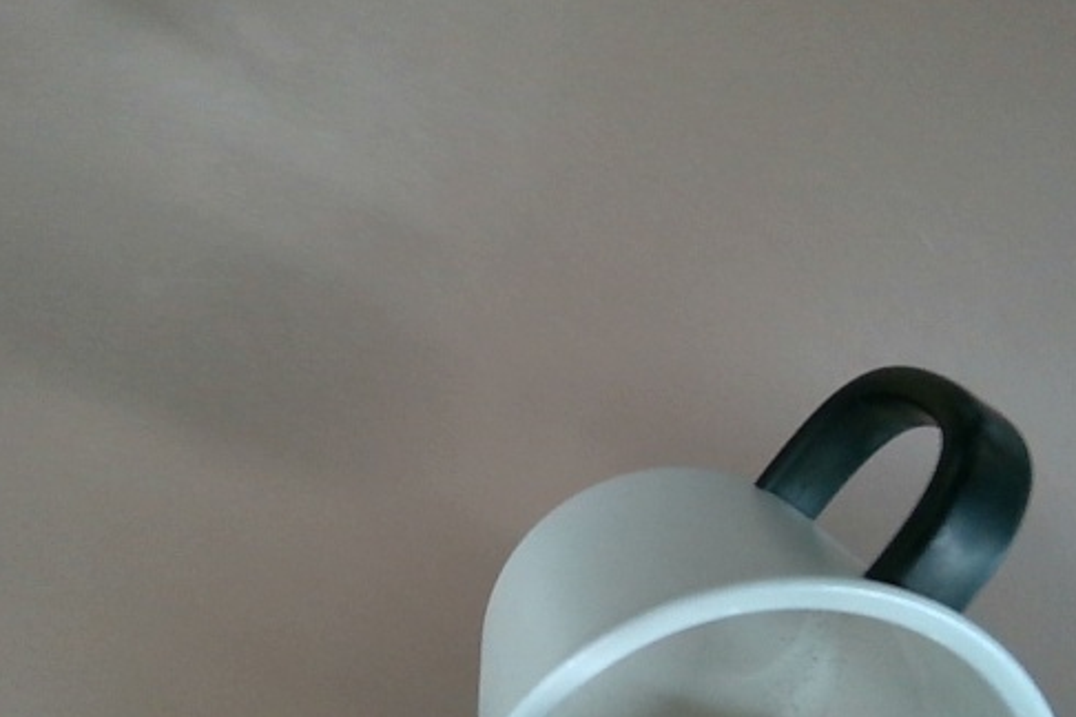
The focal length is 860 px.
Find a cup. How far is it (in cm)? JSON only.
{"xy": [702, 673], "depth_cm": 21.5}
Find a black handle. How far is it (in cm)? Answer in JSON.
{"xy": [944, 552], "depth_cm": 11.8}
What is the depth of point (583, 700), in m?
0.220
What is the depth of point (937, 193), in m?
0.397
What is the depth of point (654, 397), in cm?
42.2
